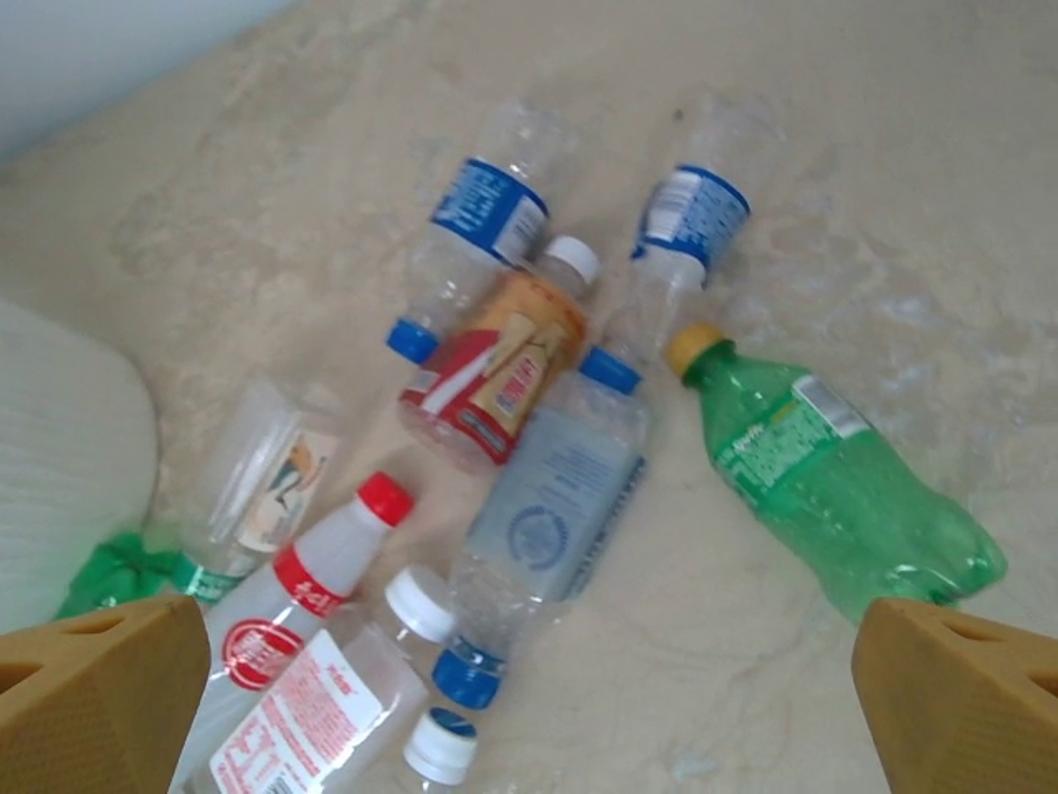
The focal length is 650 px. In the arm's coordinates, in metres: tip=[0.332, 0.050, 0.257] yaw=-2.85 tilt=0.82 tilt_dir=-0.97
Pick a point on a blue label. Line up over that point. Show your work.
Blue label: at (486, 207)
Going straight down, the gripper lands at: (692, 606)
Offset right in the picture ≈ -0.085 m
Offset up in the picture ≈ 0.201 m
Picture right, in the arm's axes = (cos(yaw), sin(yaw)) = (cos(-2.85), sin(-2.85)) = (-0.958, -0.287)
Picture up, in the arm's axes = (-sin(yaw), cos(yaw)) = (0.287, -0.958)
Move = offset right × picture right + offset up × picture up = -0.085 × (-0.958, -0.287) + 0.201 × (0.287, -0.958) = (0.139, -0.168) m
Target = tip + move = (0.332, 0.050) + (0.139, -0.168) = (0.471, -0.118) m
Distance to move = √(0.139² + (-0.168)²) = 0.218 m
Lined up already (within 0.02 m)? 0.218 ≥ 0.02, so no
